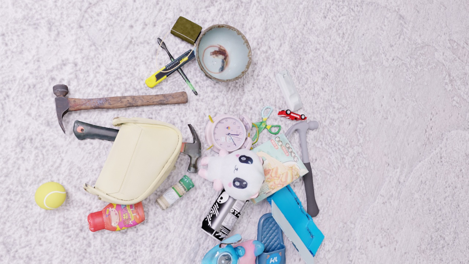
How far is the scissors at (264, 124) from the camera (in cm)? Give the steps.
Edge pixels: (252, 138), (281, 126)
True span across the line of sight: about 9.7 cm
Span in pixels = sqrt((281 - 252)^2 + (138 - 126)^2) = 31 px
Focal length: about 340 px
Distance = focal length * true span / span in pixels = 340 * 9.7 / 31 = 106.4 cm
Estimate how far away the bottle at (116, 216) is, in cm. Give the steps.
Edge pixels: (87, 218), (144, 215)
True span across the line of sight: about 14.5 cm
Span in pixels = sqrt((144 - 87)^2 + (218 - 215)^2) = 57 px
Distance = focal length * true span / span in pixels = 340 * 14.5 / 57 = 86.5 cm
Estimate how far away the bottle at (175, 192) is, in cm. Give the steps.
Edge pixels: (159, 206), (190, 179)
True span across the line of sight: about 11.4 cm
Span in pixels = sqrt((190 - 159)^2 + (206 - 179)^2) = 41 px
Distance = focal length * true span / span in pixels = 340 * 11.4 / 41 = 94.5 cm
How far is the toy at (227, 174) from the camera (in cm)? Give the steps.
Edge pixels: (198, 174), (264, 174)
True span across the line of sight: about 17.8 cm
Span in pixels = 264 - 198 = 66 px
Distance = focal length * true span / span in pixels = 340 * 17.8 / 66 = 91.7 cm
